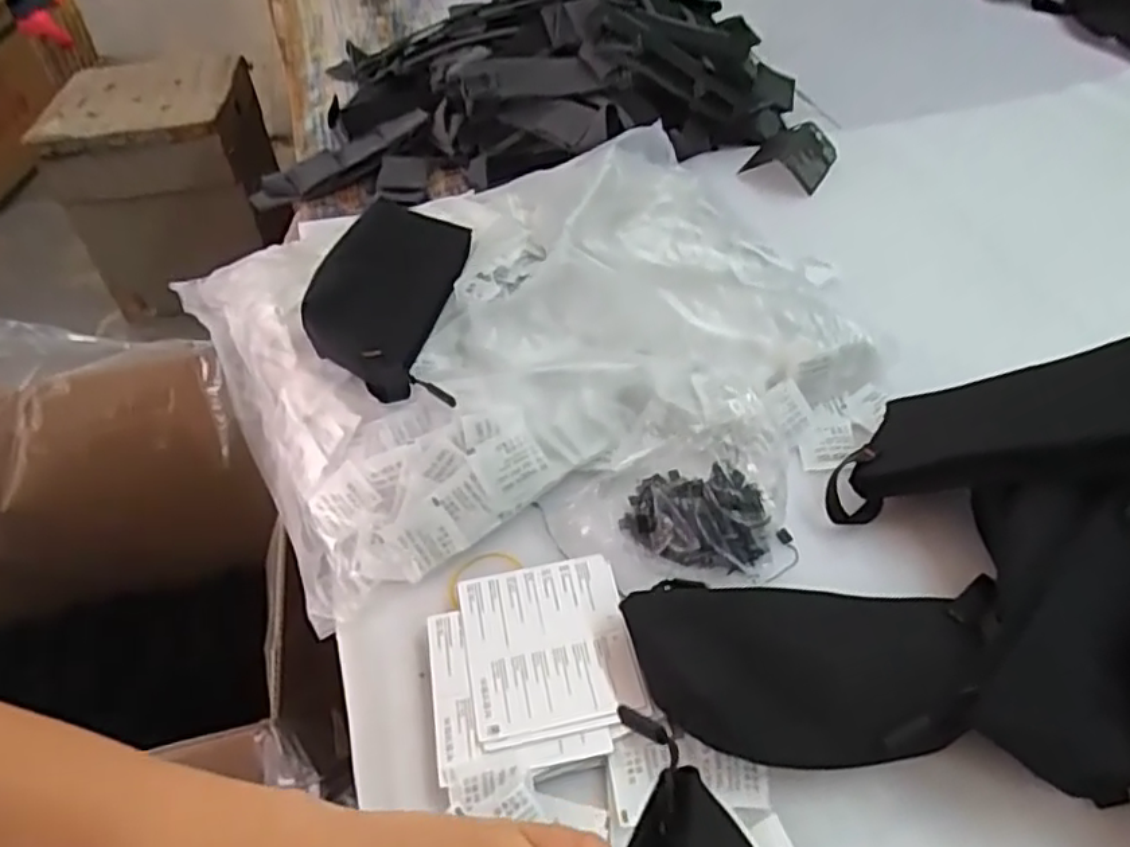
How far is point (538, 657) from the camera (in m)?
0.442
